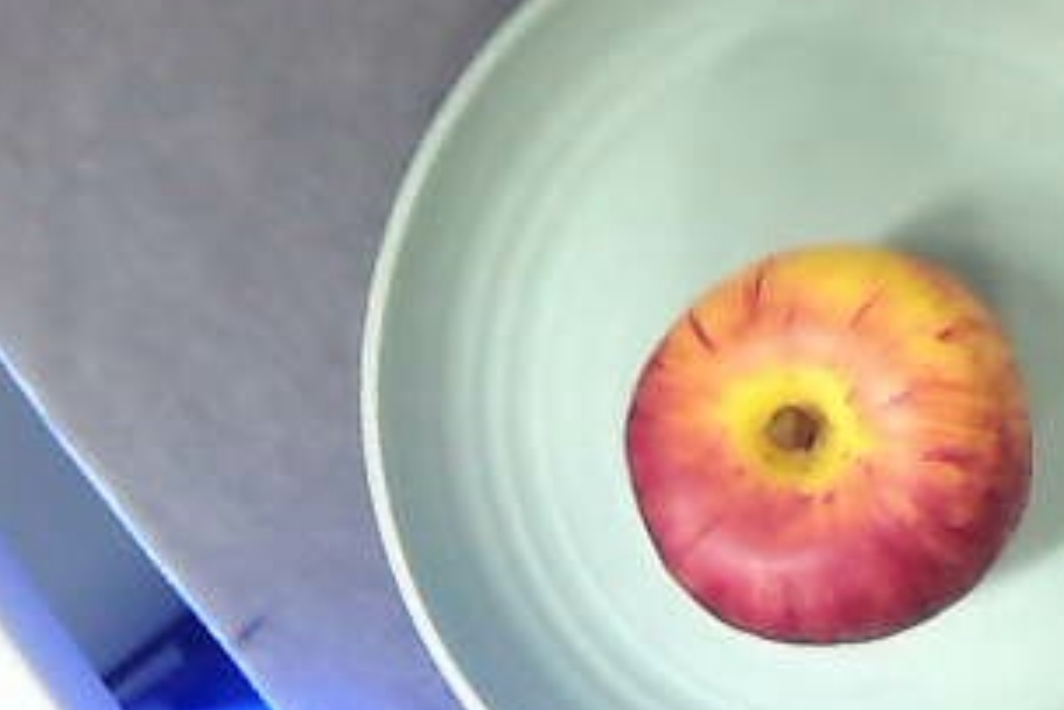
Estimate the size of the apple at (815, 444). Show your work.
Real span ≈ 6.7 cm
Edges: (628, 444), (1030, 444)
Span in pixels = 1030 - 628 = 402 px
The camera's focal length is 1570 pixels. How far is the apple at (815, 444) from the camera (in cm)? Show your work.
Depth = focal length × real span / span in pixels = 1570 × 6.7 / 402 = 26.2 cm
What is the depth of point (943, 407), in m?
0.252
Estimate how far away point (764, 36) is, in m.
0.308
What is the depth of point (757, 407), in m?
0.259
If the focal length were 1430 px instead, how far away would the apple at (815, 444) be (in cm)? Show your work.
Depth = focal length × real span / span in pixels = 1430 × 6.7 / 402 = 23.8 cm
